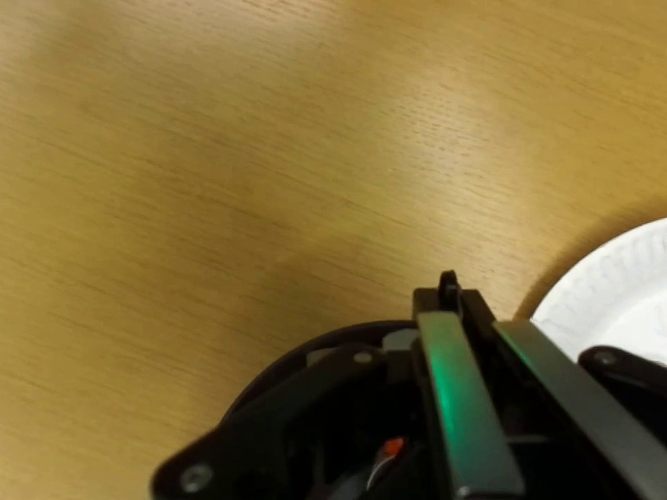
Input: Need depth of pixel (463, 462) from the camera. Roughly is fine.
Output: Its depth is about 8 centimetres.
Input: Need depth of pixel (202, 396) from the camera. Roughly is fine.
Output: Its depth is about 28 centimetres.
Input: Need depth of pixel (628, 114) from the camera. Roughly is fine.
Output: Its depth is about 28 centimetres.
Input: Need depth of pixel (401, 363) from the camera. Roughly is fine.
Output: Its depth is about 13 centimetres.
